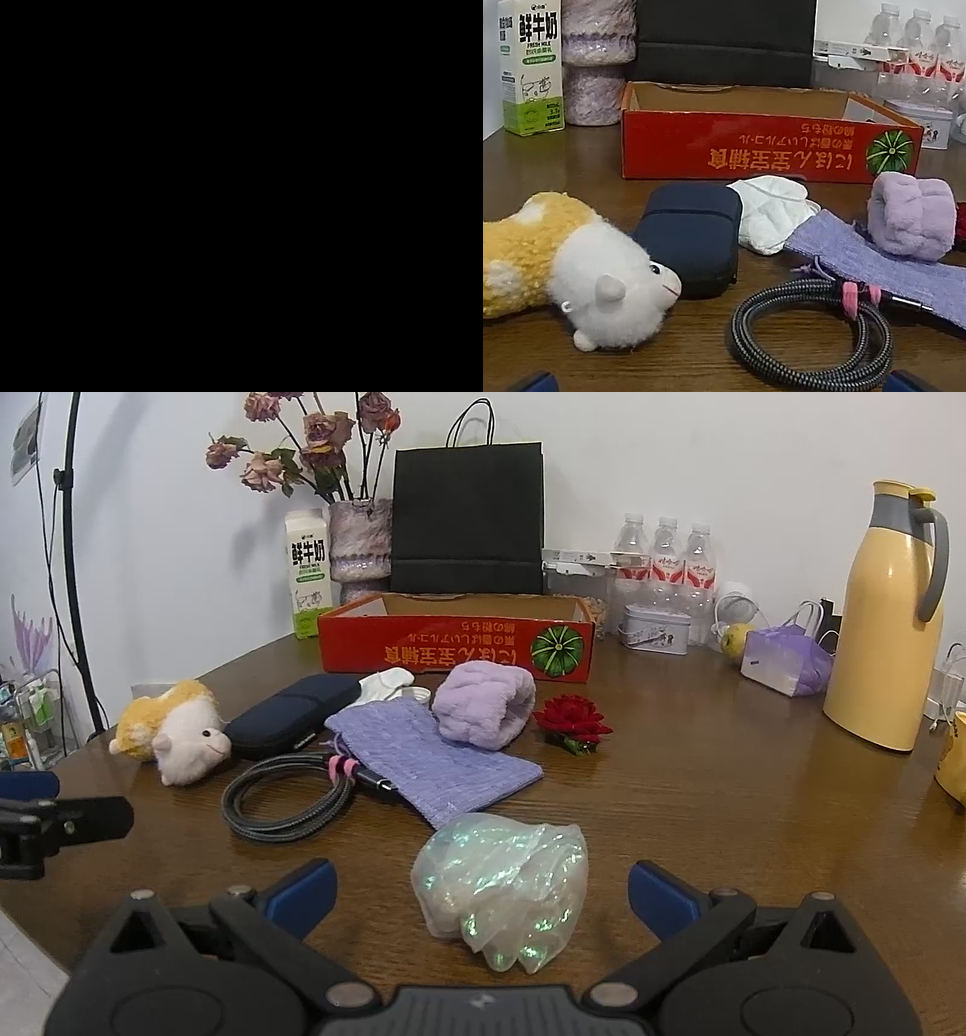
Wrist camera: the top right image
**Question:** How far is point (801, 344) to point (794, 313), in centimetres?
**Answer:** Somewhere around 3.2 centimetres.

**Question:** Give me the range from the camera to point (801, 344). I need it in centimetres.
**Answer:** Point (801, 344) sits about 27.1 centimetres away.

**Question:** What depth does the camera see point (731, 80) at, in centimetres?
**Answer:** Roughly 74.0 centimetres.

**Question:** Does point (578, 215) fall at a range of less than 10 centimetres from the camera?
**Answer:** nope

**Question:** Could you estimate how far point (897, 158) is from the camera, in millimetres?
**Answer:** About 548 millimetres from the camera.

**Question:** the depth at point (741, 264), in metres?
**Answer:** I'd estimate 0.356 metres.

